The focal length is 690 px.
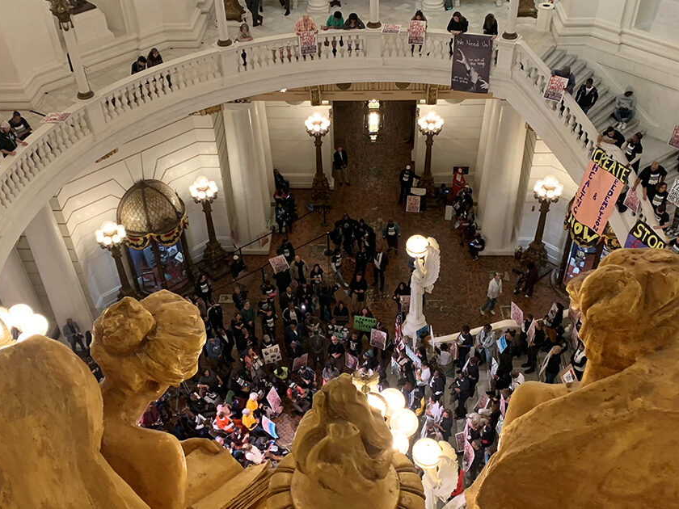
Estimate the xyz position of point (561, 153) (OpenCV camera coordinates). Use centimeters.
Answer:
(520, -238, 1630)

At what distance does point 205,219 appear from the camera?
22.8m

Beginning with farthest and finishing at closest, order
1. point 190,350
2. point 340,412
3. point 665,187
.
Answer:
1. point 665,187
2. point 190,350
3. point 340,412

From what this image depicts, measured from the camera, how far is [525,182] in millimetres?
21967

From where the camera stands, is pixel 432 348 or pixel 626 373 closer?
pixel 626 373

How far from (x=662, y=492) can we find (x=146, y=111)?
1657cm

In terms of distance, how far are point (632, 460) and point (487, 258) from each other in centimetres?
2134

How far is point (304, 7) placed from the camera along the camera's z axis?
75.4ft

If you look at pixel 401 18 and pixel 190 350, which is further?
pixel 401 18

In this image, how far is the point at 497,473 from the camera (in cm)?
173

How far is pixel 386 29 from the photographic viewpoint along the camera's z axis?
1765 cm

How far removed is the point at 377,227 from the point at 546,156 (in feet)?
19.4

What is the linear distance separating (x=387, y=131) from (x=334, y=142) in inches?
101

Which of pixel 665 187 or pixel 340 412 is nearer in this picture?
pixel 340 412

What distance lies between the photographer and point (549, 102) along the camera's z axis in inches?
640

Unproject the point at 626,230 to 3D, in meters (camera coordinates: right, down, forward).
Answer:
(5.63, -0.47, 13.69)

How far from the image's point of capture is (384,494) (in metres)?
1.72

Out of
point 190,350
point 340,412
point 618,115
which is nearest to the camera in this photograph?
point 340,412

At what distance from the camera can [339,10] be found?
2267cm

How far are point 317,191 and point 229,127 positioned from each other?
4715mm

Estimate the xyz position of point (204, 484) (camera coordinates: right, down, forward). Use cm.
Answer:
(-54, 92, 277)

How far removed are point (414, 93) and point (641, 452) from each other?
2014cm

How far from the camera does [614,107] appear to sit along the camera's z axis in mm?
18523
